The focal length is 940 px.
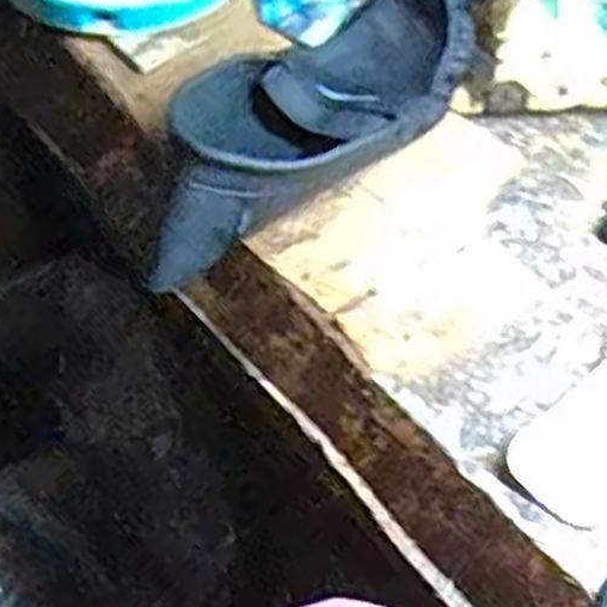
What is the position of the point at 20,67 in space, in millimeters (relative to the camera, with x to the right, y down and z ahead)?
(-215, -180, 724)

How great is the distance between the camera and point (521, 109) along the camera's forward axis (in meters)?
0.595

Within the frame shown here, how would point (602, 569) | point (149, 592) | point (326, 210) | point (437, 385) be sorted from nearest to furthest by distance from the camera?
1. point (602, 569)
2. point (437, 385)
3. point (326, 210)
4. point (149, 592)

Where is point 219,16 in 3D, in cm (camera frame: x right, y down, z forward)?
(-5.7, -19.4, 64.1)

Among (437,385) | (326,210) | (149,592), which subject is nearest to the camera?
(437,385)

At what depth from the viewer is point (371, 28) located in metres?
0.611

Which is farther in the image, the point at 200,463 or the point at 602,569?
the point at 200,463

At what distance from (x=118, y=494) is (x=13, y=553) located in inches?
4.26

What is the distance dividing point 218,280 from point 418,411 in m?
0.151

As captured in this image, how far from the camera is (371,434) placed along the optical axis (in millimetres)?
514

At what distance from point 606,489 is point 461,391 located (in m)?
0.087

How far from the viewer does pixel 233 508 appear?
2.676 feet

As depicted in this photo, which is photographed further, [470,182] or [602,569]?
[470,182]

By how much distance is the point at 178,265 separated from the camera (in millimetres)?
506

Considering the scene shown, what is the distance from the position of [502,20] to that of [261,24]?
16.8cm

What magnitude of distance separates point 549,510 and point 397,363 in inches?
4.27

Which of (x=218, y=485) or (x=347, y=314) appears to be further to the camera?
(x=218, y=485)

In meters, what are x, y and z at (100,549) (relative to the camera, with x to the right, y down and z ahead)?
(-0.176, 0.214, 0.814)

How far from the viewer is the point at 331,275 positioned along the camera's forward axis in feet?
1.730

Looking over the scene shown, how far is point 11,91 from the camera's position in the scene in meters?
0.737

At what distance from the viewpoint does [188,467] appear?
0.827m

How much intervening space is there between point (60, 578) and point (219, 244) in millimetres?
439

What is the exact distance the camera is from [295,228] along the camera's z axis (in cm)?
54.8
